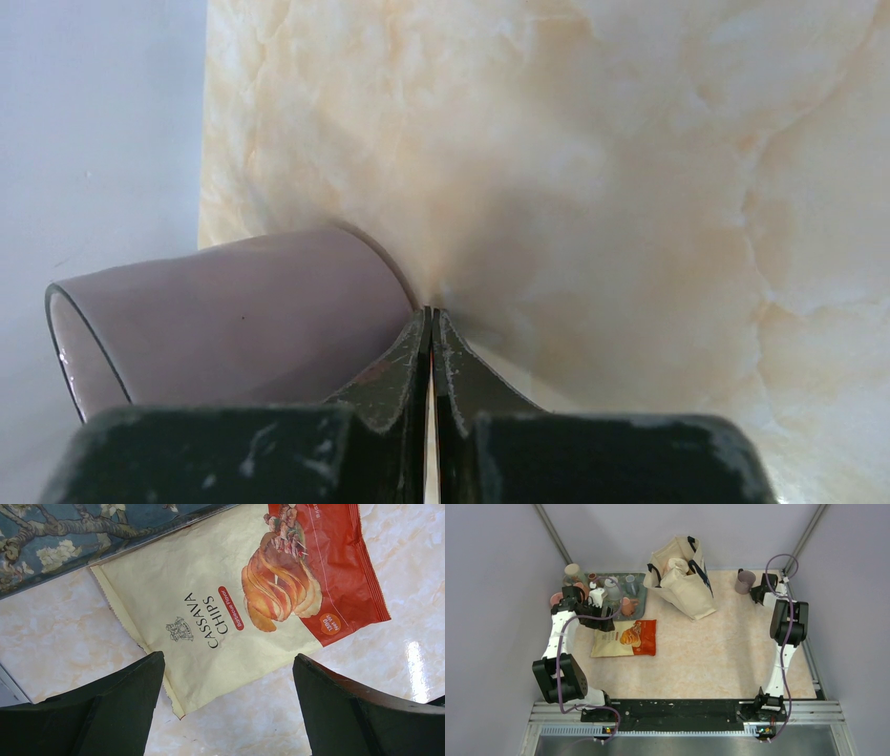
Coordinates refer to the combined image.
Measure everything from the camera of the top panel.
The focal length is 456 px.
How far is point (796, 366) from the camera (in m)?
0.088
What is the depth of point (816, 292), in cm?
8.3
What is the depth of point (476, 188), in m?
0.126
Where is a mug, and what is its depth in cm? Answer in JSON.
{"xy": [231, 315], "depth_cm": 11.8}
